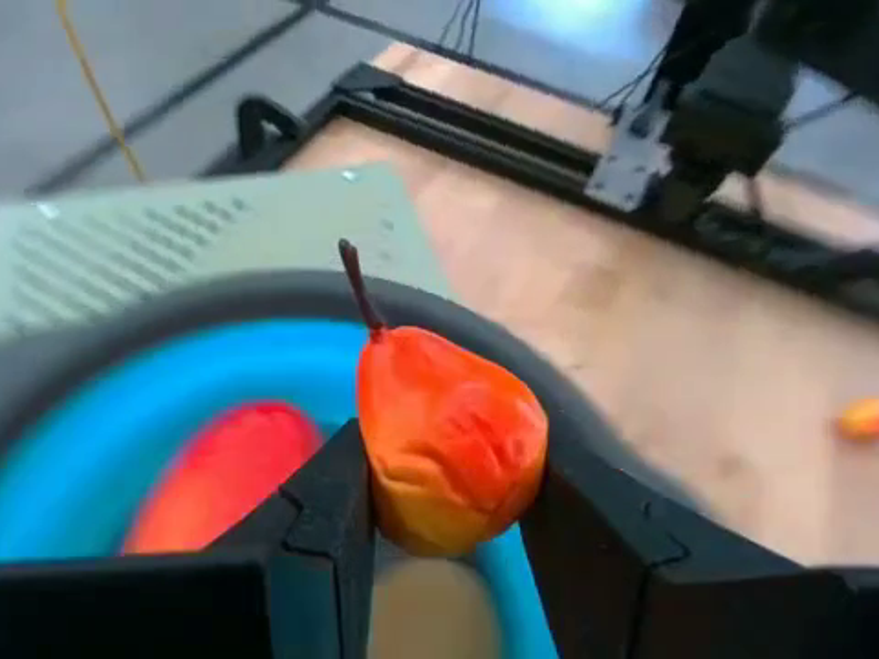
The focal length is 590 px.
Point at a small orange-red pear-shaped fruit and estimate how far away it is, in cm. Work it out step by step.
Pixel: (451, 414)
Edges: (358, 402), (524, 384)
Size in pixels = √((524 − 358)² + (402 − 384)²) = 167 px
Physical size ≈ 2.5 cm
Distance = focal length × physical size ÷ size in pixels = 590 × 2.5 ÷ 167 = 8.8 cm
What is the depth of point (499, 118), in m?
0.661
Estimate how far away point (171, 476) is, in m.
0.187
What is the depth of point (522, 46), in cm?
260.8
